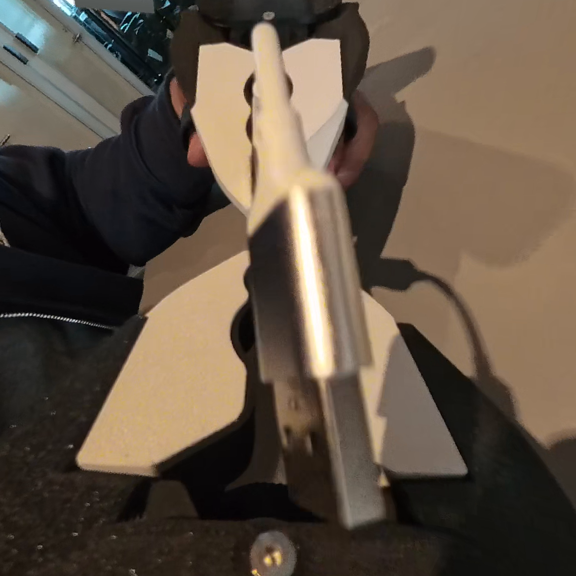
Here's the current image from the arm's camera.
From the lens, the beige worktop @ 565,112 is about 0.18 meters away.
Between the surface at 517,106 and the flat silver metal hub @ 314,291, the one lying at greater depth is the surface at 517,106.
The distance between the lens and the surface at 468,329 is 0.16 meters.
In camera coordinates, the surface at 300,458 has a depth of 0.07 meters.
From the beige worktop @ 565,112 to the flat silver metal hub @ 314,291 it is 0.19 meters.
Straight-line distance, the surface at 468,329 to the surface at 184,231: 0.27 meters.
Given the surface at 184,231 and the surface at 234,130, the farther one from the lens is the surface at 184,231.
